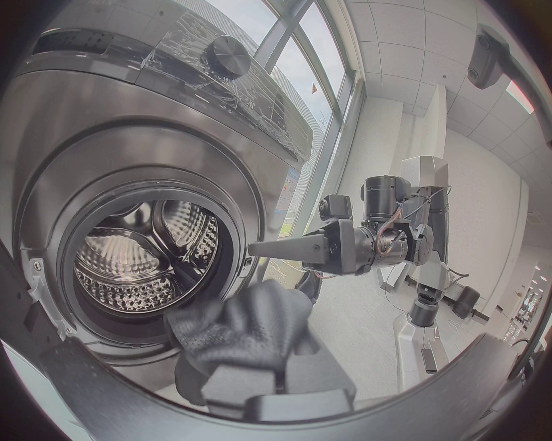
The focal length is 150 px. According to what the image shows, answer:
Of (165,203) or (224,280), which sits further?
(165,203)

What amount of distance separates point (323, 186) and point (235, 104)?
6.614 ft

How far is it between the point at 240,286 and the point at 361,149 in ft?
8.314

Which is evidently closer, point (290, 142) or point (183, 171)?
point (183, 171)

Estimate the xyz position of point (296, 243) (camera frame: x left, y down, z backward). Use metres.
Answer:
(-0.020, 0.021, -0.139)

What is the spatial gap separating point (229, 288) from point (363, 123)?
2.854 meters

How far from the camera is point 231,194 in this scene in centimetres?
24.2

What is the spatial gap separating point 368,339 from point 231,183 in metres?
1.155

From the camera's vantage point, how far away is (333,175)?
2049 mm

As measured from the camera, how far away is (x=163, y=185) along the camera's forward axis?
148 mm

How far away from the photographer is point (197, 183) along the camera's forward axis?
18.7 cm

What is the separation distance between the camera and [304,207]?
6.759 ft

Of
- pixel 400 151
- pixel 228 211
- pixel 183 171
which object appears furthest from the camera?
pixel 400 151

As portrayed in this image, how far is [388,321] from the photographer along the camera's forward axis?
899 millimetres

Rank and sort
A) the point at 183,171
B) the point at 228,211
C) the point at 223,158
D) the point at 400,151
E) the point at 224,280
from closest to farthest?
the point at 183,171 → the point at 223,158 → the point at 228,211 → the point at 224,280 → the point at 400,151

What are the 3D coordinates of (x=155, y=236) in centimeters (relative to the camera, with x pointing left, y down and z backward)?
(38.5, 5.0, -40.1)

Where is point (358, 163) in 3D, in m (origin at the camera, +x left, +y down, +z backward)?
(-1.288, -0.881, -2.045)

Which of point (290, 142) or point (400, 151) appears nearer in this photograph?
point (290, 142)

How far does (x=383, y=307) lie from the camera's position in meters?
1.091

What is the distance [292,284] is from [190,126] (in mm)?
694

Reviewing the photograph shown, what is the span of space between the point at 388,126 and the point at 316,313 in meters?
2.746

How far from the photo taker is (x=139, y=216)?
13.19 inches

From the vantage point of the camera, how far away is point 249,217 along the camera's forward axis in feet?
0.991
